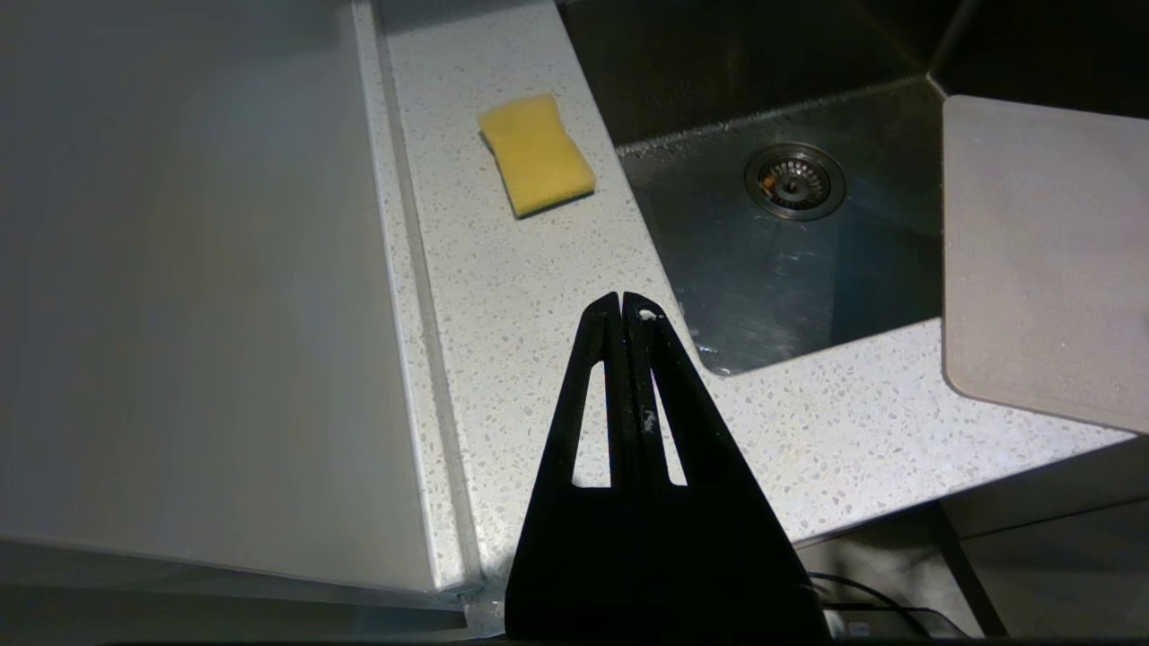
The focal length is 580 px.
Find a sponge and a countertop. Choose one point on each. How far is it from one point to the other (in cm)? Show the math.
Sponge: pixel (535, 154), depth ≈ 41.9 cm
Countertop: pixel (538, 269), depth ≈ 39.8 cm
Offset across the image ≈ 8.5 cm
Depth offset = 41.9 - 39.8 = 2.1 cm
Straight-line distance = sqrt(offset across the image^2 + depth offset^2) = sqrt(8.5^2 + 2.1^2) = 8.8 cm
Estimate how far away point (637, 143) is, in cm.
73.2
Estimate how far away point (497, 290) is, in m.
0.39
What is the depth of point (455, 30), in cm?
52.2
